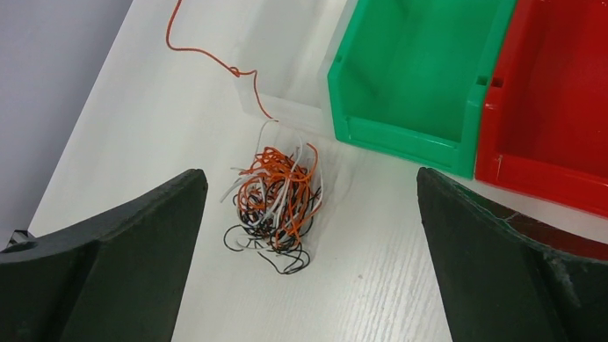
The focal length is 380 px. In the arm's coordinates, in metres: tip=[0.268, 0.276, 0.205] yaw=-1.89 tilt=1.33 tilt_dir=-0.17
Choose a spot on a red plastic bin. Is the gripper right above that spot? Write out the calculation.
Red plastic bin: at (582, 146)
Where the gripper would land: (430, 234)
Offset right in the picture ~ 0.114 m
Offset up in the picture ~ 0.053 m
Picture right, in the arm's axes = (cos(yaw), sin(yaw)) = (cos(-1.89), sin(-1.89)) = (-0.314, -0.949)
Picture up, in the arm's axes = (-sin(yaw), cos(yaw)) = (0.949, -0.314)
Move = offset right * picture right + offset up * picture up = 0.114 * (-0.314, -0.949) + 0.053 * (0.949, -0.314) = (0.015, -0.125) m
Target = tip + move = (0.268, 0.276) + (0.015, -0.125) = (0.283, 0.151) m
Distance to move = sqrt(0.015**2 + (-0.125)**2) = 0.126 m
Lined up (within 0.02 m)? 0.126 >= 0.02, so no
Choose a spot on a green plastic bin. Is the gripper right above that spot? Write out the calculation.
Green plastic bin: at (414, 64)
Where the gripper would land: (430, 234)
Offset right in the picture ~ 0.005 m (measured parallel to the ground, though from here the point appears left of the landing spot)
Offset up in the picture ~ 0.155 m
Picture right, in the arm's axes = (cos(yaw), sin(yaw)) = (cos(-1.89), sin(-1.89)) = (-0.314, -0.949)
Picture up, in the arm's axes = (-sin(yaw), cos(yaw)) = (0.949, -0.314)
Move = offset right * picture right + offset up * picture up = 0.005 * (-0.314, -0.949) + 0.155 * (0.949, -0.314) = (0.146, -0.053) m
Target = tip + move = (0.268, 0.276) + (0.146, -0.053) = (0.414, 0.223) m
Distance to move = sqrt(0.146**2 + (-0.053)**2) = 0.155 m
Lined up (within 0.02 m)? 0.155 >= 0.02, so no
